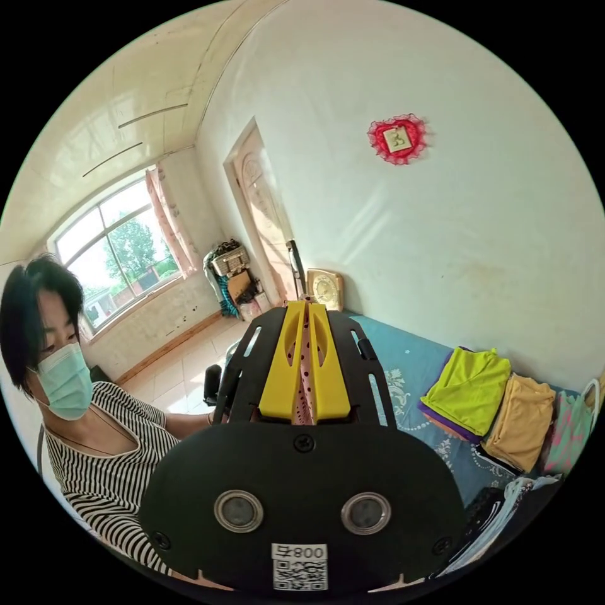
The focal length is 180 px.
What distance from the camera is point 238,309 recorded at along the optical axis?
271.9 centimetres

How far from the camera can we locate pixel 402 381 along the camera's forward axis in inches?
30.15

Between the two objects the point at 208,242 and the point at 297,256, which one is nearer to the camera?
the point at 297,256

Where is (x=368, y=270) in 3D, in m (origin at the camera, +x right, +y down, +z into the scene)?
(0.395, -0.232, 1.044)

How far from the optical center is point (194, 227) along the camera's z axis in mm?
2556

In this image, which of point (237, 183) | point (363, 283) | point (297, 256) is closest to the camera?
point (363, 283)

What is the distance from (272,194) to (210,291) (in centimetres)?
228.8

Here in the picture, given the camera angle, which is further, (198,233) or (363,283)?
(198,233)

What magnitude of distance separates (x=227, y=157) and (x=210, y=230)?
1.471 meters

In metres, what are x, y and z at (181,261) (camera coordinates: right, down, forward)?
(-2.149, -0.787, 2.567)

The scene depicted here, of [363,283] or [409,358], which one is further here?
[363,283]

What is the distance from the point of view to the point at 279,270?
2.188 meters

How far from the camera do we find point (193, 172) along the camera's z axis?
86.61 inches

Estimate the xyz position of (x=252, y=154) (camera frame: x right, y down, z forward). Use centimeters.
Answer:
(-53.1, -153.0, 132.9)

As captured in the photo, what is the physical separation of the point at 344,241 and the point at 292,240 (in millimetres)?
649

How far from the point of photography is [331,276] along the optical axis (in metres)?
1.272

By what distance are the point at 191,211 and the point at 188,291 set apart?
4.710 ft

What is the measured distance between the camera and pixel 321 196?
99.2 centimetres

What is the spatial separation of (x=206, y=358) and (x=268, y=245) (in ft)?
6.054

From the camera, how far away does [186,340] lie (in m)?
2.943

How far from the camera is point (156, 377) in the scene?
219.5 centimetres

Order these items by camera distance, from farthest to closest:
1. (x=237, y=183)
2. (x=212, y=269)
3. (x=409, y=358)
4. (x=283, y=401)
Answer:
(x=212, y=269)
(x=237, y=183)
(x=409, y=358)
(x=283, y=401)

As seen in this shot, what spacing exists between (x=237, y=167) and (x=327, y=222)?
1633 millimetres
